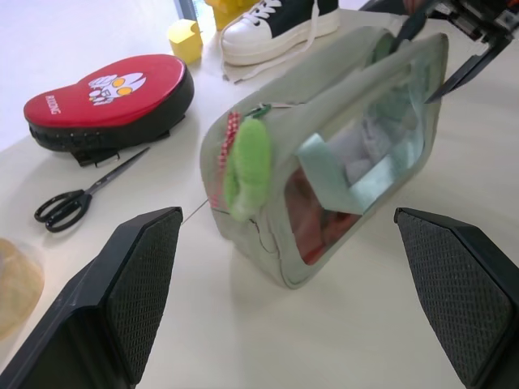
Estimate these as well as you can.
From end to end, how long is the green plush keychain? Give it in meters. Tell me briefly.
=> The true length of the green plush keychain, not its pixel size, is 0.067 meters.
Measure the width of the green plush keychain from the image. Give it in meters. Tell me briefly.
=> The green plush keychain is roughly 0.028 meters across.
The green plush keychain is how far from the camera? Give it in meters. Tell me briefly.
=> The green plush keychain appears at a camera distance of 0.190 meters.
